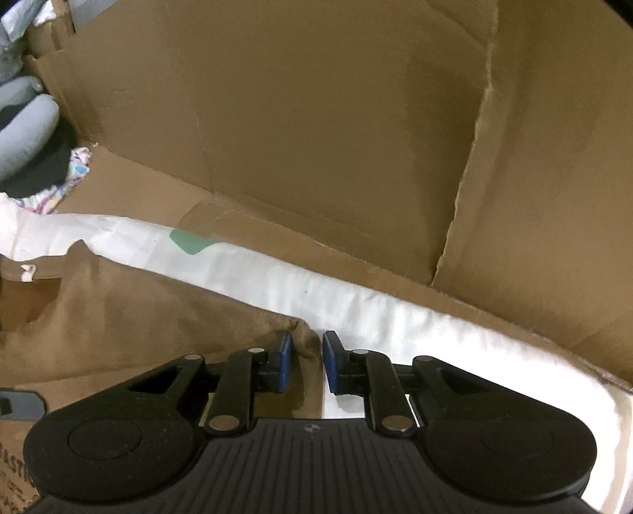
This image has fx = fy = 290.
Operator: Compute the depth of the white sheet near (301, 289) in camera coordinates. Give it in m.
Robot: 0.18 meters
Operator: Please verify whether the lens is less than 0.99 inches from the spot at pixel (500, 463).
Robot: no
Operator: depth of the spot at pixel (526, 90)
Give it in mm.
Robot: 62 millimeters
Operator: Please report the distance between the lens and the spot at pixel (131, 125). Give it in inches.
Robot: 11 inches
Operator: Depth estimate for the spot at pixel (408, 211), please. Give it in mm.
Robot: 155 millimeters
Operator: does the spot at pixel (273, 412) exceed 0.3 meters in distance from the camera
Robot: no
